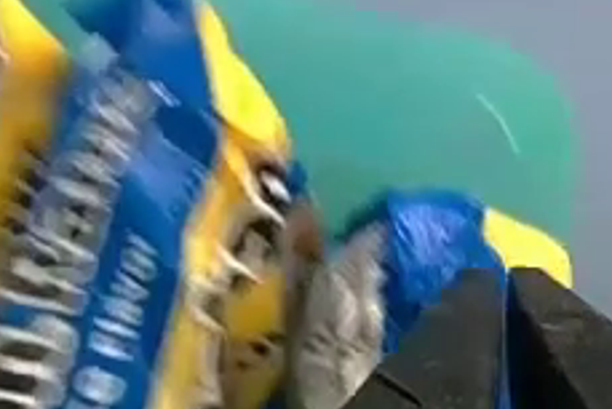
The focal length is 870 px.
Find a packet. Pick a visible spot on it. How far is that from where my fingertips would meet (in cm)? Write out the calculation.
Where the fingertips would meet: at (520, 314), depth: about 10.9 cm
Packet: at (124, 367), depth: about 11.4 cm
Forward = object depth - fingertip depth = 11.4 - 10.9 = 0.5 cm
Right of the fingertips: about -5.1 cm
Down from the fingertips: about 0.8 cm
Total distance = sqrt(forward^2 + right^2 + down^2) = sqrt(0.5^2 + (-5.1)^2 + 0.8^2) = 5.2 cm
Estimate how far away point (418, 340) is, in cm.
8.3
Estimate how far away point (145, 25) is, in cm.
12.3
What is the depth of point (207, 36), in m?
0.129
